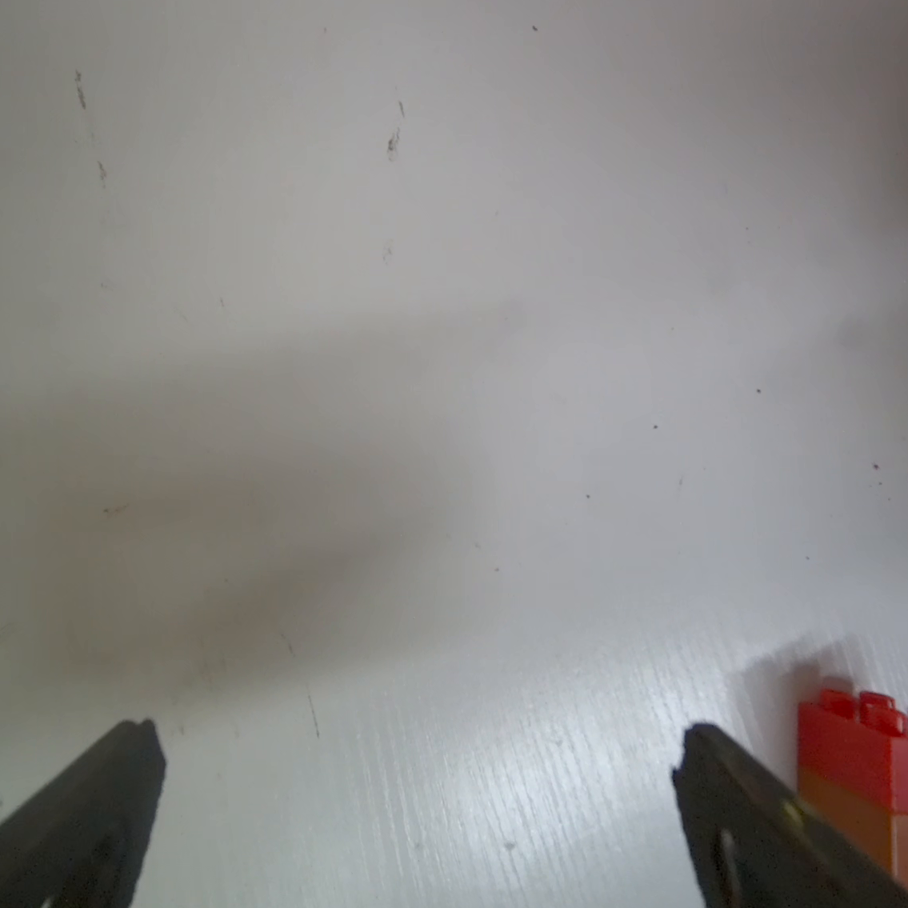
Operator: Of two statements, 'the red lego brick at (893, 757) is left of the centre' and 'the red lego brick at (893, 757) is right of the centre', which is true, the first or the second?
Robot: the second
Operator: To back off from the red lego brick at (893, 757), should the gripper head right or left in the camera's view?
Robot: left
